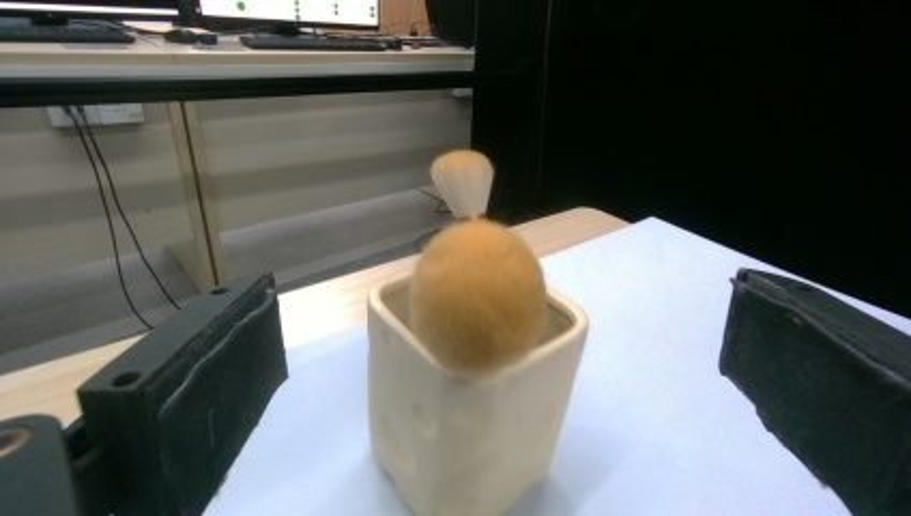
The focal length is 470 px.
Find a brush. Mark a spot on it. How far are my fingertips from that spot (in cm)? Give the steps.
Where the fingertips would meet: pixel (498, 285), depth ≈ 11.2 cm
Brush: pixel (480, 291), depth ≈ 12.0 cm
Ahead = object depth - fingertip depth = 12.0 - 11.2 = 0.8 cm
Right of the fingertips ≈ -0.4 cm
Down from the fingertips ≈ 0.2 cm
Total distance = sqrt(ahead^2 + right^2 + down^2) = sqrt(0.8^2 + (-0.4)^2 + 0.2^2) = 0.9 cm
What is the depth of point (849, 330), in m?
0.069
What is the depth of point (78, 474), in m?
0.052
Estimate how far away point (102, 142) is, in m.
1.065
